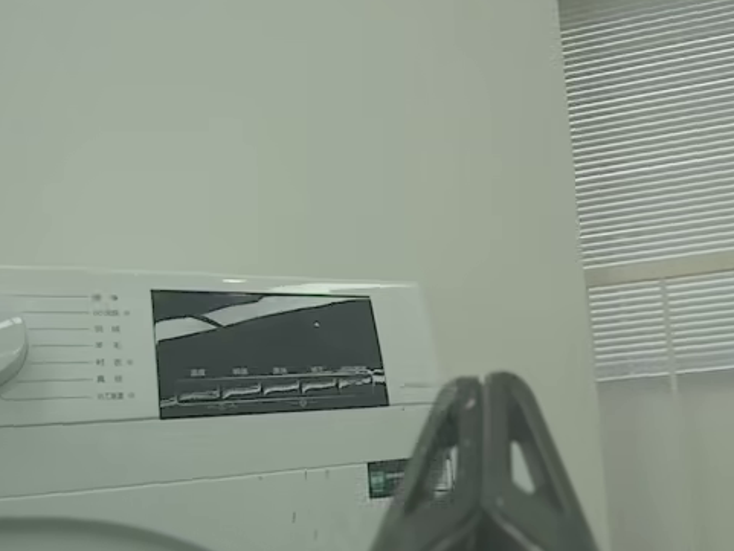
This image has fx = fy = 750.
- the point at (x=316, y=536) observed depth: 0.49 meters
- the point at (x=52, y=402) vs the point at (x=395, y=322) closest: The point at (x=52, y=402)
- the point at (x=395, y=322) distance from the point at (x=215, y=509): 0.18 meters
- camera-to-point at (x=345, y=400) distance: 0.53 meters
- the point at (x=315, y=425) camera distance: 0.51 meters
